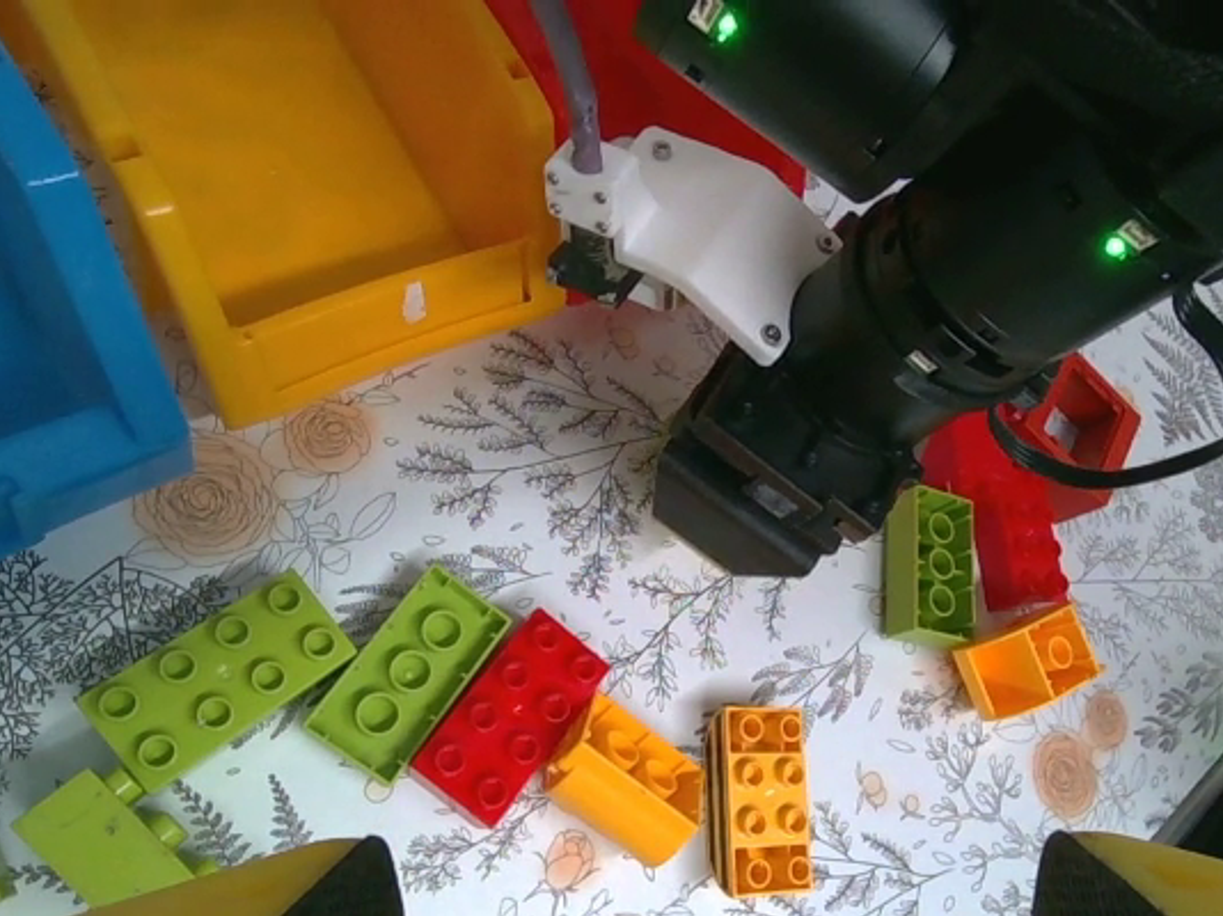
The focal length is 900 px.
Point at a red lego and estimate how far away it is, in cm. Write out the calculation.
Location: (500, 733)
Edge pixels: (449, 798), (574, 639)
Apparent size = √((574 - 449)² + (798 - 639)²) = 202 px
Physical size ≈ 6.2 cm
Distance = focal length × physical size / apparent size = 900 × 6.2 / 202 = 27.6 cm
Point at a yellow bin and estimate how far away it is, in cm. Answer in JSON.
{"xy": [328, 161], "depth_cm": 31.6}
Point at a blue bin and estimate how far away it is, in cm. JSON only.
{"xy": [74, 424], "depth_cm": 21.0}
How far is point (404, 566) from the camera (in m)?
0.293
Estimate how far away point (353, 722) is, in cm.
26.5
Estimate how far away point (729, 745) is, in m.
0.312
